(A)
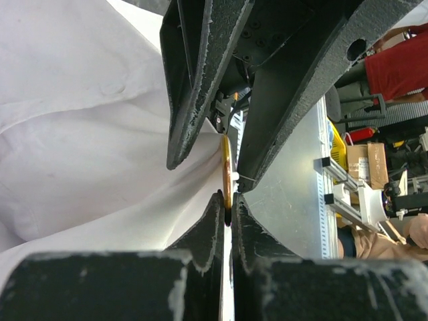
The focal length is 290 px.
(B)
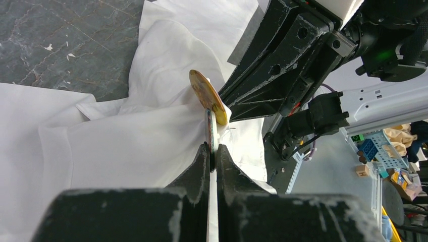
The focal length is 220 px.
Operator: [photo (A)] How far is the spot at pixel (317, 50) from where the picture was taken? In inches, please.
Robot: 4.4
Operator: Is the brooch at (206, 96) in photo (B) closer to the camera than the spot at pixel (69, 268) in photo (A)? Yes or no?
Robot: no
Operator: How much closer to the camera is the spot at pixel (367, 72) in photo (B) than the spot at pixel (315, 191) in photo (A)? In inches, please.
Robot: 19.3
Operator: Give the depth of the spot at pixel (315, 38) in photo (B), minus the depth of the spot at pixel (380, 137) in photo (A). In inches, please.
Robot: -161.0
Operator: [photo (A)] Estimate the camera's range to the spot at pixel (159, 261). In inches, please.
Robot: 1.3
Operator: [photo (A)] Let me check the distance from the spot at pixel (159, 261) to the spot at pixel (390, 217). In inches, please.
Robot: 43.4
